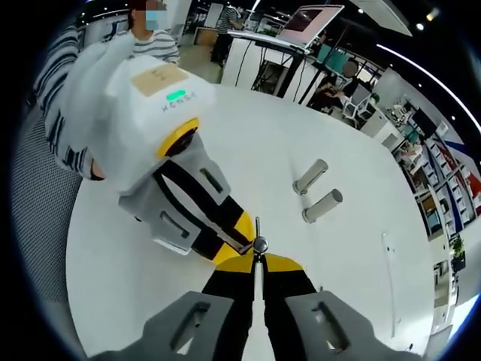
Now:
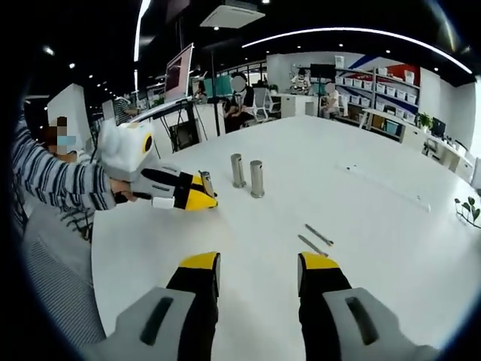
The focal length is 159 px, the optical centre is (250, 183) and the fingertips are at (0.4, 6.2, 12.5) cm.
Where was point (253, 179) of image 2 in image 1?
[320, 204]
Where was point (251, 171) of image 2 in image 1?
[326, 196]
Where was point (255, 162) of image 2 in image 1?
[337, 192]
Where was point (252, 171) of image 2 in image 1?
[327, 197]
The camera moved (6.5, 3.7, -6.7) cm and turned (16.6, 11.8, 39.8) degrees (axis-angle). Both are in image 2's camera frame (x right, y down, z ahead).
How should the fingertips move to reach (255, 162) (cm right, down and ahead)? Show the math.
Match in image 1: (337, 192)
Lens distortion: too large to triangulate
Depth by eye ≈ 26.5 cm
Right of the camera = (x - centre x) × depth / focal length = (255 - 250) × 26.5 / 159 = 0.8 cm
Down from the camera = (y - centre y) × depth / focal length = (162 - 183) × 26.5 / 159 = -3.5 cm
From the fingertips = (right, down, depth) - fingertips = (0.8, -3.5, 26.5) - (0.4, 6.2, 12.5) = (0.4, -9.7, 14.0) cm
Would closing now pinch that exact spot? no
